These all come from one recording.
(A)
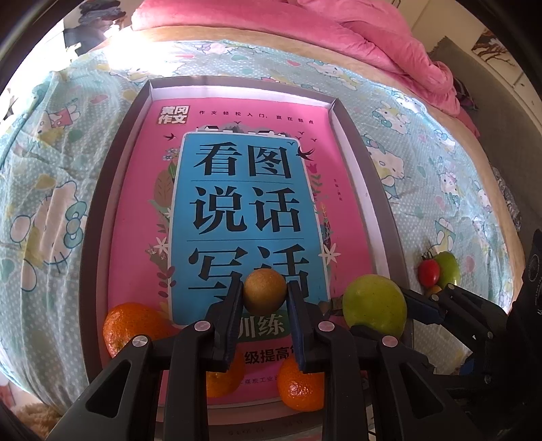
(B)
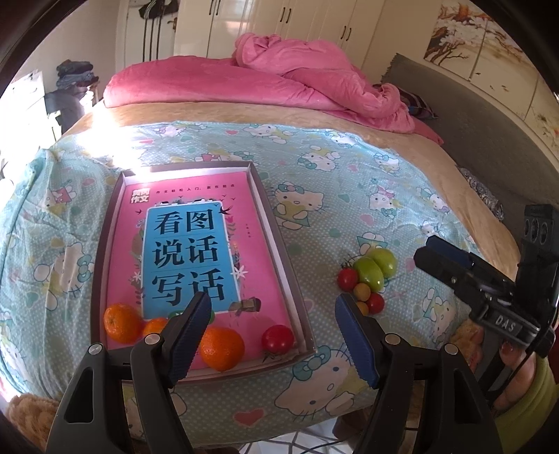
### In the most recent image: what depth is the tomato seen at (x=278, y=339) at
roughly 0.190 meters

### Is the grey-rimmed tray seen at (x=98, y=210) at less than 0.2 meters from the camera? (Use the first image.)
yes

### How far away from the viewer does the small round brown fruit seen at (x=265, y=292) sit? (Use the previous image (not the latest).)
roughly 0.107 meters

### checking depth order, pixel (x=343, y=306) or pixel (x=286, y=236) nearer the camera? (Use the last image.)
pixel (x=343, y=306)

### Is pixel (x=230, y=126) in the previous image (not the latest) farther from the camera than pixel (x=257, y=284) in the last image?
no

